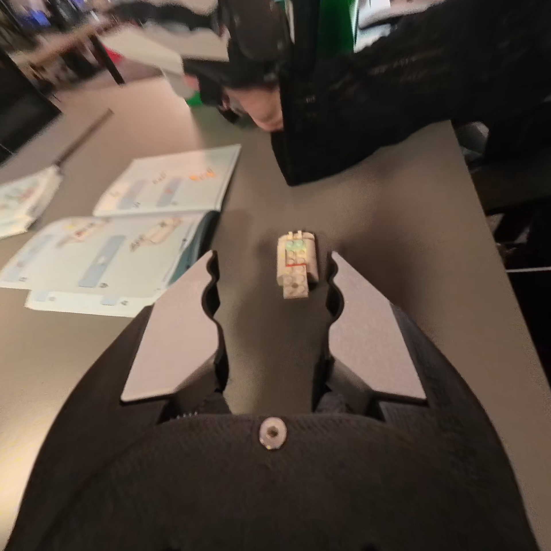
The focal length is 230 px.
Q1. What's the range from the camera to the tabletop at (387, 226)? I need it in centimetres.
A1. About 19.8cm.

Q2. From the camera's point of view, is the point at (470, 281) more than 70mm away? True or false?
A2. True.

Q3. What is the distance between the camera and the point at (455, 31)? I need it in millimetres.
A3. It's 218mm away.

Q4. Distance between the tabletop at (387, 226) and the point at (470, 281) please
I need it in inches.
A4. About 2.8in, straight-line.

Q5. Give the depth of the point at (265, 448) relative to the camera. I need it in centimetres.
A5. 4.8cm from the camera.

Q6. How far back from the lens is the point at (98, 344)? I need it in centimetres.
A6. The depth is 19.4cm.

